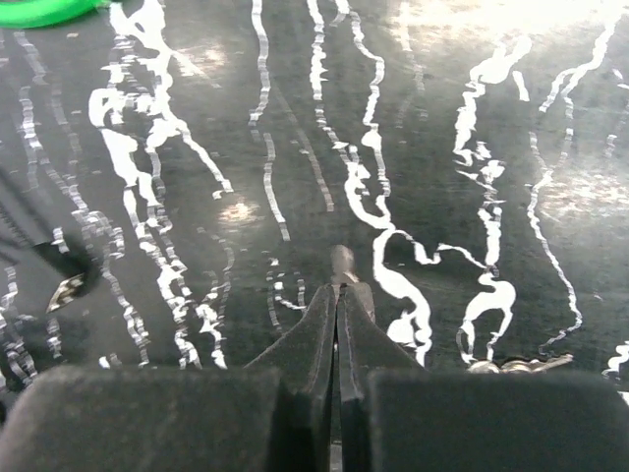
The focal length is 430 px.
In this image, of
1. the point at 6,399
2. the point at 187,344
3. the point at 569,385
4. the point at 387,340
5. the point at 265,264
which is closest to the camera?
the point at 569,385

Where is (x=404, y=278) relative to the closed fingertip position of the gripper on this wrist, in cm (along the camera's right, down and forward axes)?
(3.6, 0.0, 5.6)

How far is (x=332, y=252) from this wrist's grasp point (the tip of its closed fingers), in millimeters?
66

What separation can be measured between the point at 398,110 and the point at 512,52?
49 mm

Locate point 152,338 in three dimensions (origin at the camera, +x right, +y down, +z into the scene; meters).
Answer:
(-0.104, 0.067, 0.282)

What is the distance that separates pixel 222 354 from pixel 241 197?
0.10m

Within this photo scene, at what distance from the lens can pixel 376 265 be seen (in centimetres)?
20.8

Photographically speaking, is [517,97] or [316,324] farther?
[517,97]

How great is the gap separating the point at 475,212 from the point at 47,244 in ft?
0.85

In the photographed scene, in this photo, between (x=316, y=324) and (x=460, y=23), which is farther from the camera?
(x=460, y=23)

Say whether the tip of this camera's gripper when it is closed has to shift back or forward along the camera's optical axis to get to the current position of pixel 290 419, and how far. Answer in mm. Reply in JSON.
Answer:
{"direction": "back", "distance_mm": 103}

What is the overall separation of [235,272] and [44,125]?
0.14 meters

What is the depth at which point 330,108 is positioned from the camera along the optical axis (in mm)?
191

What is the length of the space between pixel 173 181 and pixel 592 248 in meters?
0.20

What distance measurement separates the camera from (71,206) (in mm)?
269

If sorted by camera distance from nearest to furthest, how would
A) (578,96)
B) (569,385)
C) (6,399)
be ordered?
(569,385) < (578,96) < (6,399)

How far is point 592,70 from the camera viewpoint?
0.15 meters

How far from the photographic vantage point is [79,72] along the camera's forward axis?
0.769 feet

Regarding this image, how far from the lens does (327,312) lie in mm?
115

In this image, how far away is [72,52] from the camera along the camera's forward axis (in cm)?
23.2

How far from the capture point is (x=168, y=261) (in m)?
0.26

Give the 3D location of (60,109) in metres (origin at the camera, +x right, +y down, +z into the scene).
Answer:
(-0.142, -0.071, 0.247)

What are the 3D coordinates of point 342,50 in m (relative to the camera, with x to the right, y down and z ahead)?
(0.012, -0.079, 0.182)

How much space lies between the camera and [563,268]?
0.579ft

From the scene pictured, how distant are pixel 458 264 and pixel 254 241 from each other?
0.10 metres

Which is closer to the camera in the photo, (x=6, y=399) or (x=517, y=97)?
(x=517, y=97)

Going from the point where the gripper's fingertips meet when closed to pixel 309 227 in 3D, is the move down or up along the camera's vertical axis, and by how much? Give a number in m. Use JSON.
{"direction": "up", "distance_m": 0.025}
